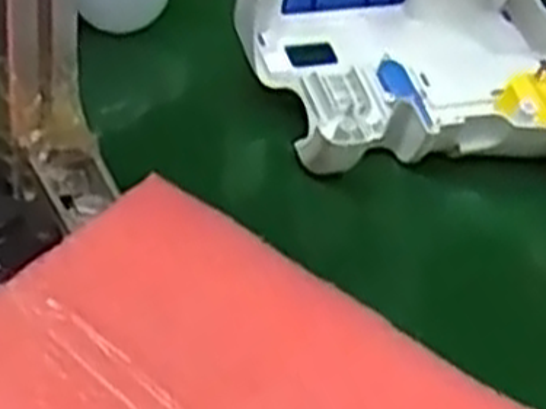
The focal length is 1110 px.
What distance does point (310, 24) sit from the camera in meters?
0.621

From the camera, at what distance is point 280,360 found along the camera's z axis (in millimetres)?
409

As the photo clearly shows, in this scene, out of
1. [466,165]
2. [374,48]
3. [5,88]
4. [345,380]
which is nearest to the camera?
[345,380]

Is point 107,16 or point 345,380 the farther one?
point 107,16

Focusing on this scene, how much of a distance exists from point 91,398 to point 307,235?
0.238 meters

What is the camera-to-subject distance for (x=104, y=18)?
61.2 centimetres

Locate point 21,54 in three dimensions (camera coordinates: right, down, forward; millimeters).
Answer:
(-103, -61, 444)

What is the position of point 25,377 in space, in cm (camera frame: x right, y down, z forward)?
(-8.5, 5.9, 37.9)

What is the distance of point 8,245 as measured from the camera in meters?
0.429

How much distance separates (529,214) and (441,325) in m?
0.085

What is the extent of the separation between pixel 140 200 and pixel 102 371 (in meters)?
0.099

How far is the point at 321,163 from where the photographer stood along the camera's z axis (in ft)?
1.740

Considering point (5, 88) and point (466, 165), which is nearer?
point (5, 88)

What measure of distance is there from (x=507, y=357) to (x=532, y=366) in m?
0.015

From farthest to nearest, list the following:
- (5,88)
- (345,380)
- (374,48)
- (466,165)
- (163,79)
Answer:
(163,79) > (374,48) > (466,165) > (5,88) > (345,380)

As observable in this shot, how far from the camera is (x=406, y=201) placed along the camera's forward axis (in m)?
0.570

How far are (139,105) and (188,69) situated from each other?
0.069 meters

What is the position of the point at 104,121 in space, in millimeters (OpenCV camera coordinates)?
(-107, -52, 693)

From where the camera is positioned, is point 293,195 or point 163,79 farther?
point 163,79

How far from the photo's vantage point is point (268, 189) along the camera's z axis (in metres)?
0.595

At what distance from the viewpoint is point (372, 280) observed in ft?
2.004

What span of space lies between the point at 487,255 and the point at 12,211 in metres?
0.274

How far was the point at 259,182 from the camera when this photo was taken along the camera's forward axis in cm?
59.9
